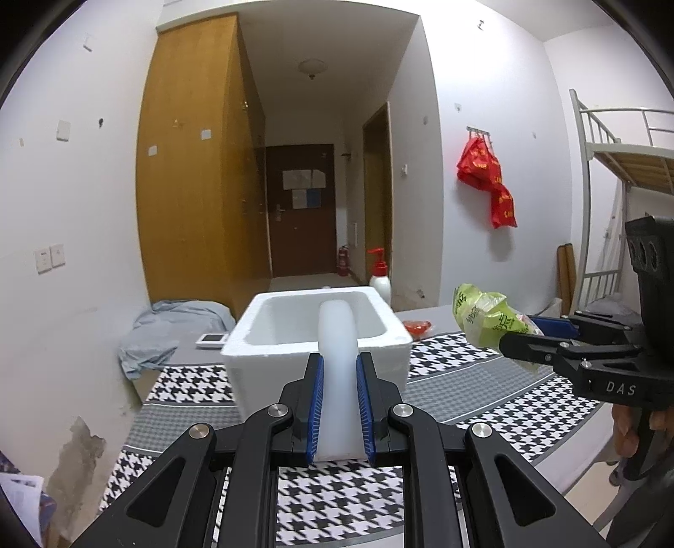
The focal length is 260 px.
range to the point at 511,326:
6 inches
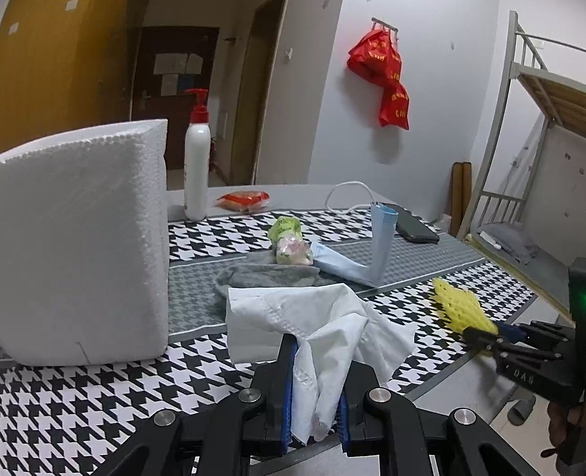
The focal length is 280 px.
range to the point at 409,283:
13 inches
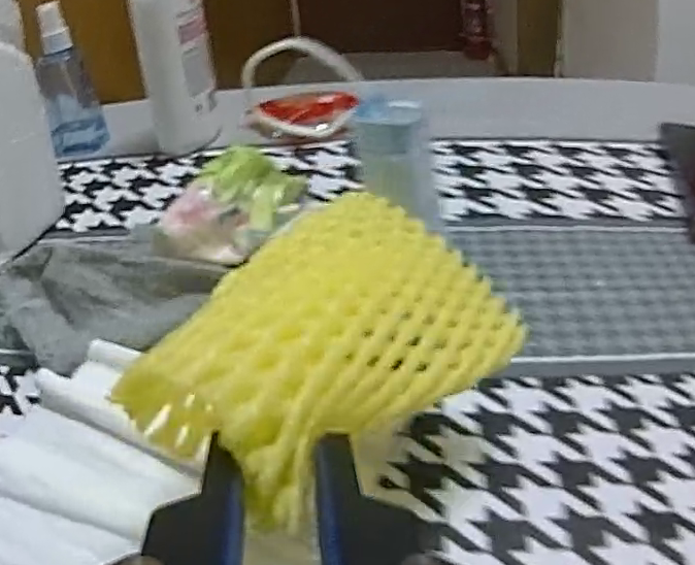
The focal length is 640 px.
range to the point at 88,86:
18 inches
